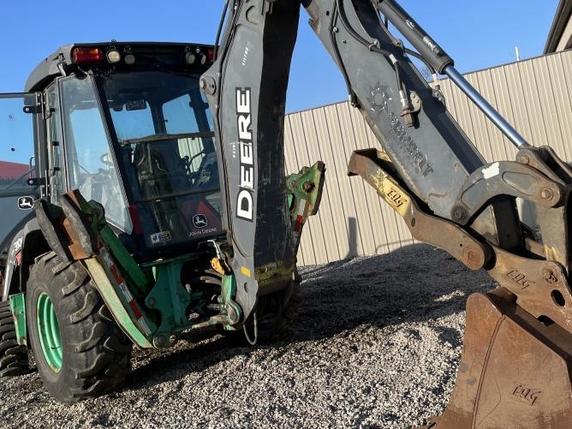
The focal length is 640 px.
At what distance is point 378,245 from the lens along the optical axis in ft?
36.3

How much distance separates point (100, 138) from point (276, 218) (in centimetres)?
150

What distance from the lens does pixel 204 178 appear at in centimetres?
503

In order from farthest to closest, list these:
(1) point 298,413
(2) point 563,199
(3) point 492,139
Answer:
(3) point 492,139 > (1) point 298,413 > (2) point 563,199

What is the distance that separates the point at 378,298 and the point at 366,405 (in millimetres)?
3124

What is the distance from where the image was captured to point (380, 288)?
7.32 metres

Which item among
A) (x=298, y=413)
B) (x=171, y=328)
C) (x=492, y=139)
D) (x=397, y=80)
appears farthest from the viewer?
(x=492, y=139)

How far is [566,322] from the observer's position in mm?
2540

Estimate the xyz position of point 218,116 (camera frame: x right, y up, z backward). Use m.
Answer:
(-0.45, 0.67, -4.35)

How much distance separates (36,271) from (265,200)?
6.36 ft

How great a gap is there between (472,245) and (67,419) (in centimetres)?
310

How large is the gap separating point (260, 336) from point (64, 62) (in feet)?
8.51

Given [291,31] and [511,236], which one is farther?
[291,31]

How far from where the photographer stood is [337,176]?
11.4m

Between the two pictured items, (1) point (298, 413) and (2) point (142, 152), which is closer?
(1) point (298, 413)

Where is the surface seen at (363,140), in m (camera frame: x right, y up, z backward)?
(1.37, 1.32, -11.13)

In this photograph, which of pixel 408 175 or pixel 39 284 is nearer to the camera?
pixel 408 175

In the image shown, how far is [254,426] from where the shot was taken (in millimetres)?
3668

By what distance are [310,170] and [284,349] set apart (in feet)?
4.71

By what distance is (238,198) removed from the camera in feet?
14.2

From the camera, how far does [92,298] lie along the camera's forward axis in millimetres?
4471

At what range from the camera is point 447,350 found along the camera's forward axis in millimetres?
4348

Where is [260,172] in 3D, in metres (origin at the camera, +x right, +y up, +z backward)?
(-0.16, 0.28, -4.18)
